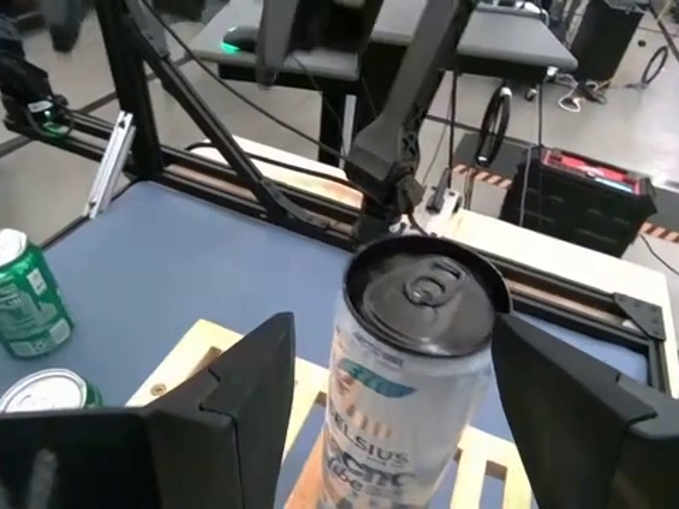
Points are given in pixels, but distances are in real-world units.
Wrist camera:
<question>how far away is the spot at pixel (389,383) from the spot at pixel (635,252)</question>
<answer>2310 mm.</answer>
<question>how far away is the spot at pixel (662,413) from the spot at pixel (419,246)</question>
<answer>103 mm.</answer>
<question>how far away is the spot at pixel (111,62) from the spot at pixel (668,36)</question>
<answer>5513 mm.</answer>
